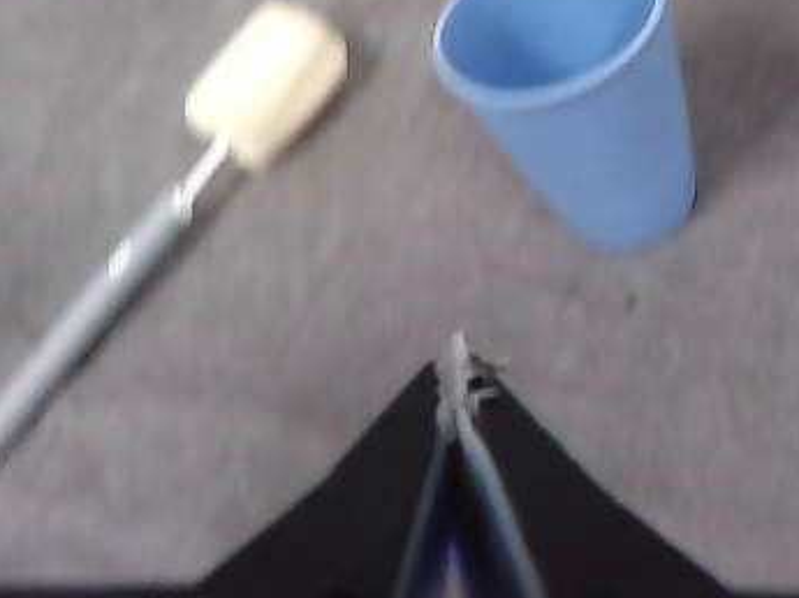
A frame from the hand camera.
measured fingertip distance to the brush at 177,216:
41cm.
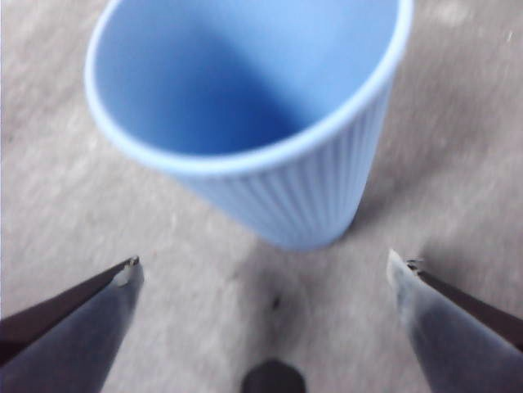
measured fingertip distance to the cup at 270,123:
7cm.
